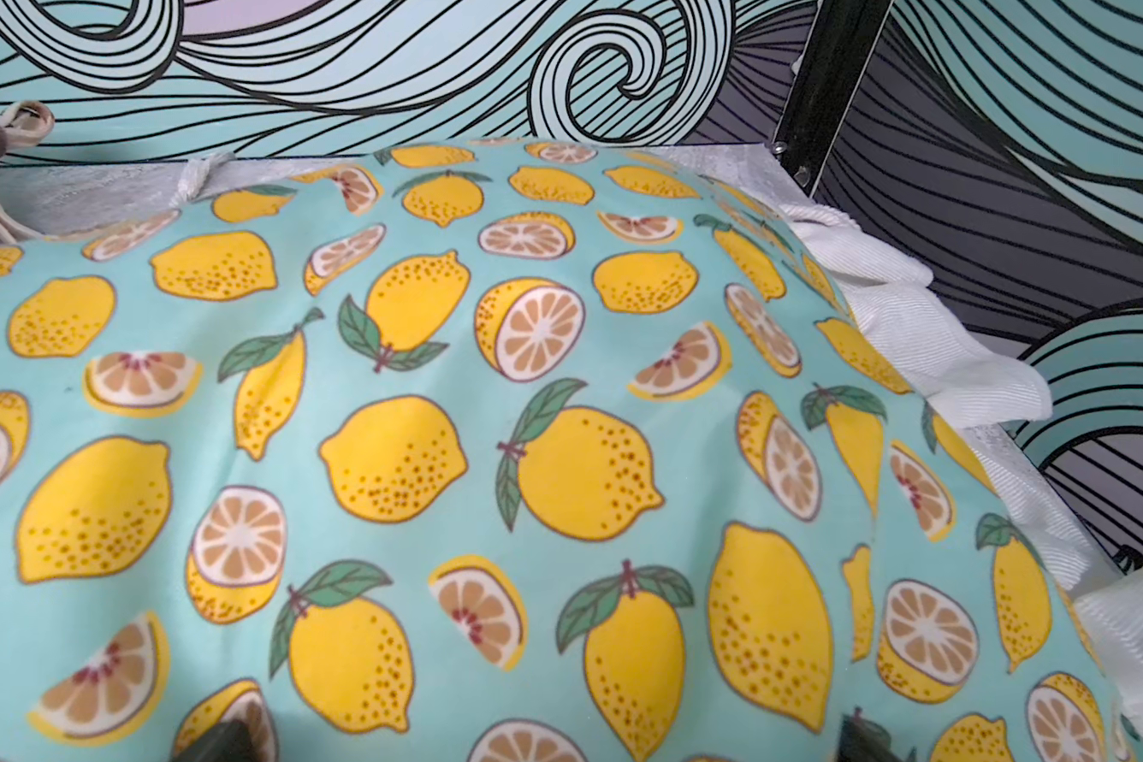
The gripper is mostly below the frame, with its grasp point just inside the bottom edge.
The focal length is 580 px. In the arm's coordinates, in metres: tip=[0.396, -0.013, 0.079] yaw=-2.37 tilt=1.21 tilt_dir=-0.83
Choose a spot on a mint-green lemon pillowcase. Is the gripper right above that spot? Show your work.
Mint-green lemon pillowcase: pixel (483, 451)
Where the gripper would land: (508, 758)
Error right in the picture ≈ -0.006 m
Error up in the picture ≈ 0.043 m
Picture right, in the arm's axes = (cos(yaw), sin(yaw)) = (cos(-2.37), sin(-2.37)) = (-0.717, -0.697)
Picture up, in the arm's axes = (-sin(yaw), cos(yaw)) = (0.697, -0.717)
Move = error right × picture right + error up × picture up = -0.006 × (-0.717, -0.697) + 0.043 × (0.697, -0.717) = (0.034, -0.027) m
New position = tip + move = (0.396, -0.013) + (0.034, -0.027) = (0.430, -0.040) m
Length of the move = √(0.034² + (-0.027)²) = 0.043 m
Lined up (within 0.02 m)? 0.043 ≥ 0.02, so no
